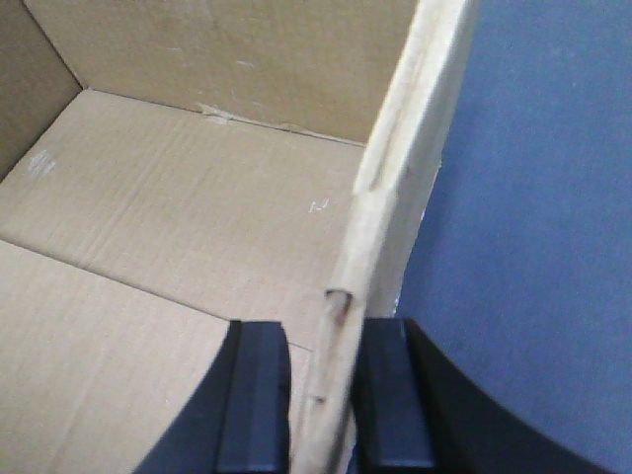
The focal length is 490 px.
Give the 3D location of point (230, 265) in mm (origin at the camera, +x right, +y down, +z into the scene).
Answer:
(-56, 29, 322)

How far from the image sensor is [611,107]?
18.68 inches

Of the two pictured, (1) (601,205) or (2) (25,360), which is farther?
(1) (601,205)

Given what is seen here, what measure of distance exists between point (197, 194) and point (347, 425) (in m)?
0.26

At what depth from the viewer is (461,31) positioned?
117 mm

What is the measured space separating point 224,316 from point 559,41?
46.3cm

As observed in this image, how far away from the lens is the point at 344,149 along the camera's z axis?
345mm

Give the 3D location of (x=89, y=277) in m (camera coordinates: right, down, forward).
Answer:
(-0.153, 0.039, 0.333)

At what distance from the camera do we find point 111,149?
37.6 centimetres

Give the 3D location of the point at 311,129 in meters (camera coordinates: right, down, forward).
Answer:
(-0.003, -0.064, 0.347)

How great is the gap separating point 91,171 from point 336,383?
0.33 meters

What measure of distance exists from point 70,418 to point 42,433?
0.054 feet

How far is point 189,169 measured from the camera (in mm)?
353

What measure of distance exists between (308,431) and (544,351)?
34.9 cm

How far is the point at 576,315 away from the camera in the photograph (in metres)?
0.39

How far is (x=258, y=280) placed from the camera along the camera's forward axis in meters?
0.31

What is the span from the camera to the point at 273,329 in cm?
10.2

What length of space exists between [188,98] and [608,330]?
1.209ft

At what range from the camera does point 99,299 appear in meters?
0.32

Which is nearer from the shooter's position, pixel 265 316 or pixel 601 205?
pixel 265 316
